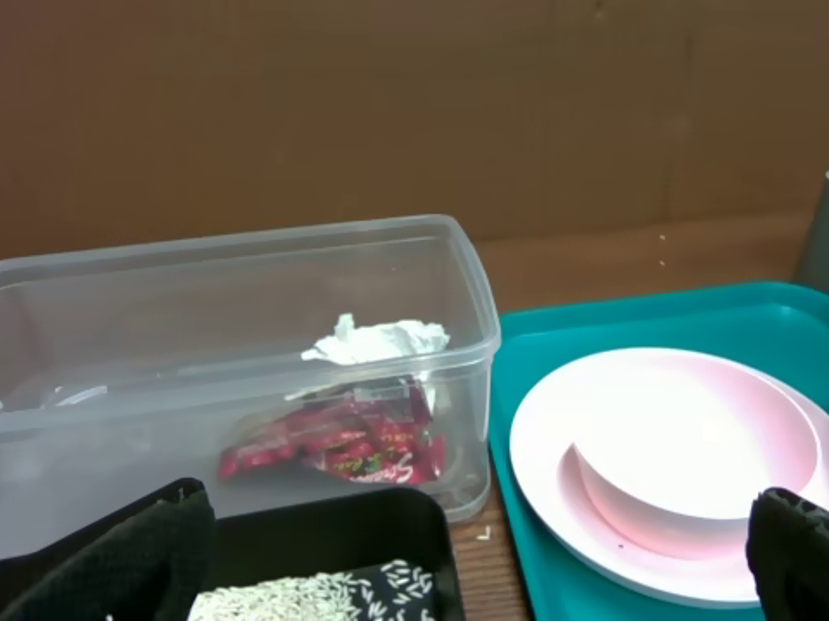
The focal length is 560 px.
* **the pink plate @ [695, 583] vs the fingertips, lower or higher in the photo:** lower
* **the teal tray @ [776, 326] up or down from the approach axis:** down
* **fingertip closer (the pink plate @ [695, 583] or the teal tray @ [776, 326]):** pink plate
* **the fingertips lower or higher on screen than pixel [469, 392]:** lower
